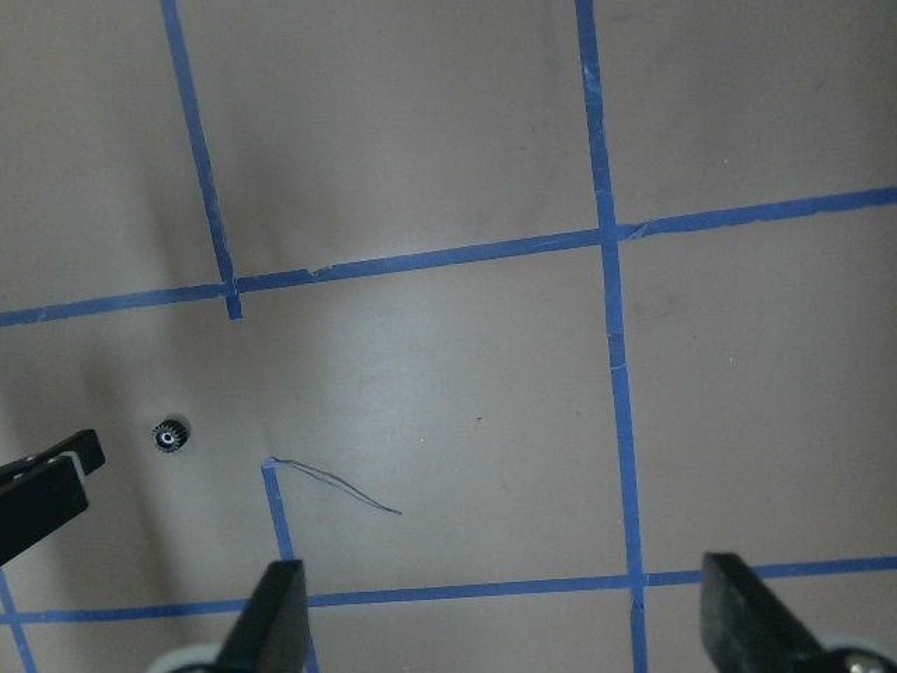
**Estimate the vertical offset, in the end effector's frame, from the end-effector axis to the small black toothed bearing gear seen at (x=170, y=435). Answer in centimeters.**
Down by 4.4 centimeters

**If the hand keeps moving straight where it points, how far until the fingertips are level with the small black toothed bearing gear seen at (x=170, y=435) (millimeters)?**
291 millimeters

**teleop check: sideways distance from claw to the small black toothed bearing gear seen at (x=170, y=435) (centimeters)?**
Left by 20.9 centimeters

